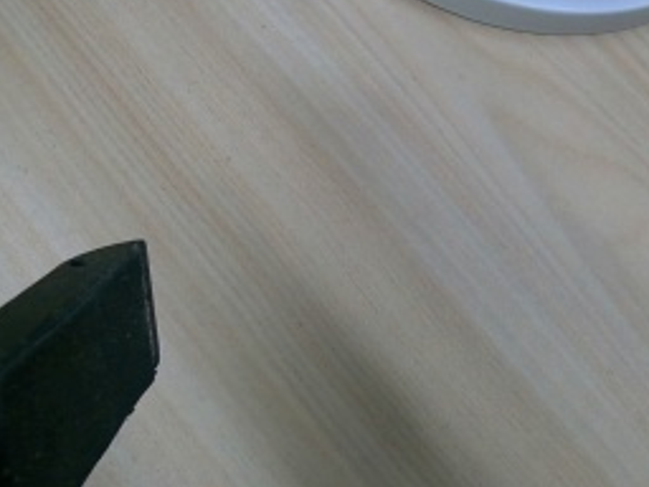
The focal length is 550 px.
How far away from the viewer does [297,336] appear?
0.532ft

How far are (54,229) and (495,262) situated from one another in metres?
0.131

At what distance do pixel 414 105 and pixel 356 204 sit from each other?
0.130ft

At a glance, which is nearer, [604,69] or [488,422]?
[488,422]

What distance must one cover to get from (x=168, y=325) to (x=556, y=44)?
0.521 ft

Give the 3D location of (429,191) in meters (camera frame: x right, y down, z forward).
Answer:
(0.034, -0.017, 0.173)

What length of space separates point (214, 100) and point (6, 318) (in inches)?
4.68

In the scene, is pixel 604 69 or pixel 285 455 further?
pixel 604 69

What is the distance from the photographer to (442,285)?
0.548ft

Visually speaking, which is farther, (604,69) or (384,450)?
(604,69)

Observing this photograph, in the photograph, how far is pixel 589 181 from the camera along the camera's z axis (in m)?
0.177

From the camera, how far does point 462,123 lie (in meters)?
0.178

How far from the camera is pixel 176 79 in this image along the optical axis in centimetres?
17.6

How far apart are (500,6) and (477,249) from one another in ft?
0.270

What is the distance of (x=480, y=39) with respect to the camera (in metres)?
0.185

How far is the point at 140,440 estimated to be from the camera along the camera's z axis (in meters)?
0.154

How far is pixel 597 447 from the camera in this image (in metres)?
0.160

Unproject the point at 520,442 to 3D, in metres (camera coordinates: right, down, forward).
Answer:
(0.058, 0.059, 0.159)

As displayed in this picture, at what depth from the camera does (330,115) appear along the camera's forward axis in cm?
17.6

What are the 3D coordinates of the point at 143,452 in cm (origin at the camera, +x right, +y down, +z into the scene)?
(-4.8, 5.6, 15.4)

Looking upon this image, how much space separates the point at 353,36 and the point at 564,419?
139mm
